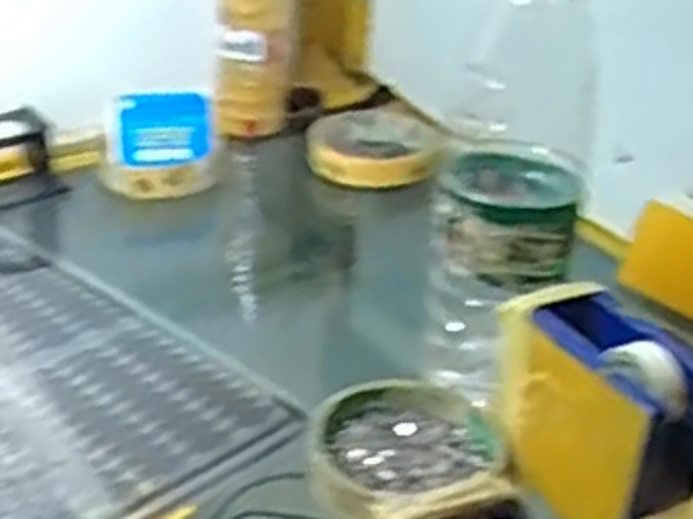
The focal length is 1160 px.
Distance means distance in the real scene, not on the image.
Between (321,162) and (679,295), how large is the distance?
0.25 meters

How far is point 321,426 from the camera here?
20.31 inches

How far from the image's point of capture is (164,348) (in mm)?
593

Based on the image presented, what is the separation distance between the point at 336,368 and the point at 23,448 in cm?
57.9

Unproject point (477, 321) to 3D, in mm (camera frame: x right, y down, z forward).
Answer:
(61, 29, 543)

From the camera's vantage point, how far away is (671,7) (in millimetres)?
633

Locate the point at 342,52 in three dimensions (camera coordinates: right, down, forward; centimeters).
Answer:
(-0.4, -16.8, 94.6)

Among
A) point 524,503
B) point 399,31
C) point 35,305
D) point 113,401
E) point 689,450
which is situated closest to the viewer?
point 689,450

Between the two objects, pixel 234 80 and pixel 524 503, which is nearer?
pixel 524 503

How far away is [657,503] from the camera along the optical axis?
0.44 m

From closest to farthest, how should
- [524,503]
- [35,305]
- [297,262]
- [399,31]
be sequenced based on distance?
1. [524,503]
2. [35,305]
3. [399,31]
4. [297,262]

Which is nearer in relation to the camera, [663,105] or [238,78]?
[663,105]

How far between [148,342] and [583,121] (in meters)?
0.31

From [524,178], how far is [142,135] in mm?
299

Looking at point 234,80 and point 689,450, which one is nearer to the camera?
point 689,450

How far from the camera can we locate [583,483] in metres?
0.48

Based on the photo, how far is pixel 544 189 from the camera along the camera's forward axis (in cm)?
55.6

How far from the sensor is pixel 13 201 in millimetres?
763

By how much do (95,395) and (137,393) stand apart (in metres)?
0.02

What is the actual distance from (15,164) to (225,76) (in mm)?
167

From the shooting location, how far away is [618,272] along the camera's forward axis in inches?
28.26

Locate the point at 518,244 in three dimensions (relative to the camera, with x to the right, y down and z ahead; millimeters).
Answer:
(75, -7, 510)

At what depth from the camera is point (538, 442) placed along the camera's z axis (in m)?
0.50
